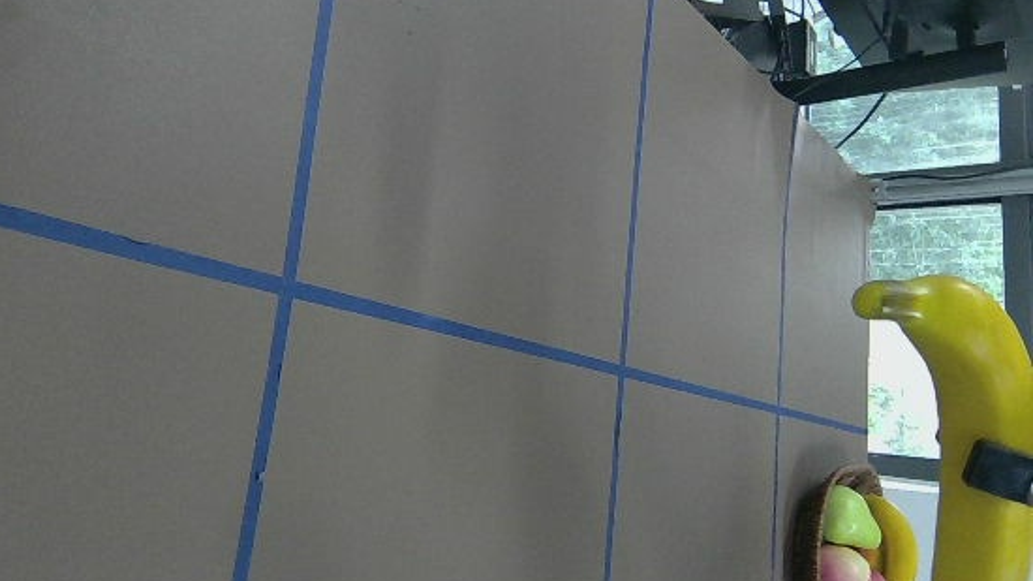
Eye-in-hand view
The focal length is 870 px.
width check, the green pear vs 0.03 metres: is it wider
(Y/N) Y
